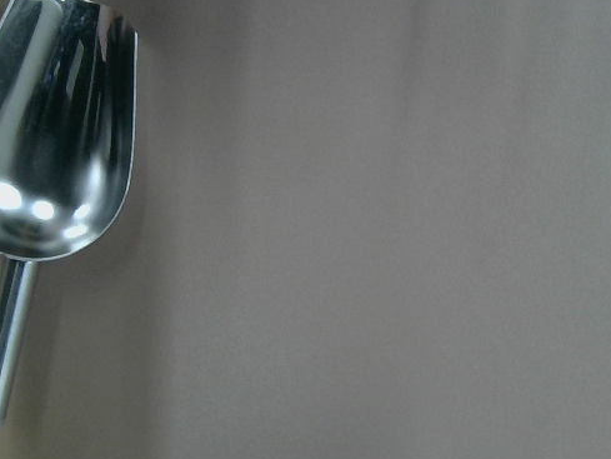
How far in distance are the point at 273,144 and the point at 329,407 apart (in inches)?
6.92

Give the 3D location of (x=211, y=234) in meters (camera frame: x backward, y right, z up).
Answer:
(-0.359, -0.058, -0.003)

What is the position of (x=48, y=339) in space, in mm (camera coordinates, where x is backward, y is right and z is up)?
(-367, -162, -69)

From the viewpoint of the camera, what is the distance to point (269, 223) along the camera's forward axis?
35.9cm

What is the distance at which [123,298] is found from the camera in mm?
364

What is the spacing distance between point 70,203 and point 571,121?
0.991 feet

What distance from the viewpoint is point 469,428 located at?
391 mm

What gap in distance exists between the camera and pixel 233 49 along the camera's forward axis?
0.34 meters

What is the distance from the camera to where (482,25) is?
1.126ft

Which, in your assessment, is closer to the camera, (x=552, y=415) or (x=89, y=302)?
(x=89, y=302)

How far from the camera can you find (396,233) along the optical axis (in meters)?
0.36

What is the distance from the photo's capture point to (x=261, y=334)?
0.37 metres

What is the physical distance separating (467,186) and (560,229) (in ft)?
0.22

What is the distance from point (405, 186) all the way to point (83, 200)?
19.0 cm

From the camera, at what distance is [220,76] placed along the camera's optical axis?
342mm

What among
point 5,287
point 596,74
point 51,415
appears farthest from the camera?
point 51,415

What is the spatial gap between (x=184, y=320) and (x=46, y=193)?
0.370ft

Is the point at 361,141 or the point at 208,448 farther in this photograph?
the point at 208,448

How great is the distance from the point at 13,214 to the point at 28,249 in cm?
2.1

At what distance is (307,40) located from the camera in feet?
1.12

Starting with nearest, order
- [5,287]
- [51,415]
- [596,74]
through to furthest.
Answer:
[5,287]
[596,74]
[51,415]

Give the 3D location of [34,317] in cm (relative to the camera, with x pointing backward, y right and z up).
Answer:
(-36.4, -17.0, -5.5)

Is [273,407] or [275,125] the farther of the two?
[273,407]
